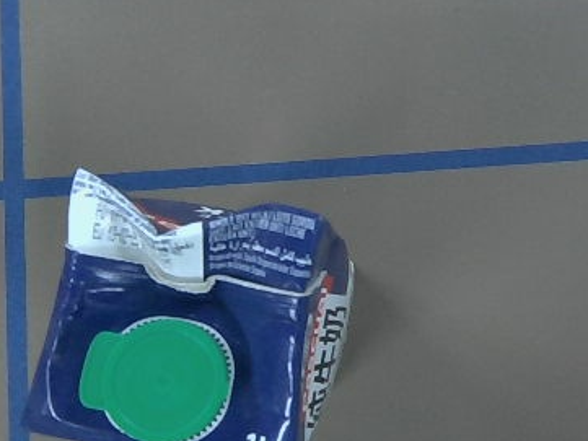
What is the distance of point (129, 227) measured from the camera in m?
0.201

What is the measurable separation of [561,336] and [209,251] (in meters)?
0.247

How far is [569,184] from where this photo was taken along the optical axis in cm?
38.9

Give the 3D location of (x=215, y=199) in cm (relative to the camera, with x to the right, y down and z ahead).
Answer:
(-4.0, -1.1, 40.4)

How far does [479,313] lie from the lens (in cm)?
38.6

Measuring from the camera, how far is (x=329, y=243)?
22.5cm

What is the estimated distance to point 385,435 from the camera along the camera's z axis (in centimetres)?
38.4

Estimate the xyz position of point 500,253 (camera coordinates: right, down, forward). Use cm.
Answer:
(10.8, 1.7, 38.9)

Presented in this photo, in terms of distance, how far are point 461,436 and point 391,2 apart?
0.233 metres

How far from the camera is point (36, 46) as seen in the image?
1.379ft

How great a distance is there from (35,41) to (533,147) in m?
0.271

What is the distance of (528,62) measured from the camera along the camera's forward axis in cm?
39.8

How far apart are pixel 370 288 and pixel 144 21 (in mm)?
187

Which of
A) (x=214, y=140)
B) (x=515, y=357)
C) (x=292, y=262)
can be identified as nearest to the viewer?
(x=292, y=262)

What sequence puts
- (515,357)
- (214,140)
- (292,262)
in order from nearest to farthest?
1. (292,262)
2. (515,357)
3. (214,140)

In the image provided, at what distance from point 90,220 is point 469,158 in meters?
0.246

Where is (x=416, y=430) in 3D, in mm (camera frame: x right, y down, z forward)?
(62, 107, 383)

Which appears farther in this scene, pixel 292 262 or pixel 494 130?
pixel 494 130

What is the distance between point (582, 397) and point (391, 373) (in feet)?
0.326

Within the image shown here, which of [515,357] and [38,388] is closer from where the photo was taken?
[38,388]

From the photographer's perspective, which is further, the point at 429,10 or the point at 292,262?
the point at 429,10

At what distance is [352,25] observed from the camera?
408 mm

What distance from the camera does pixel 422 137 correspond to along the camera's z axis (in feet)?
1.307
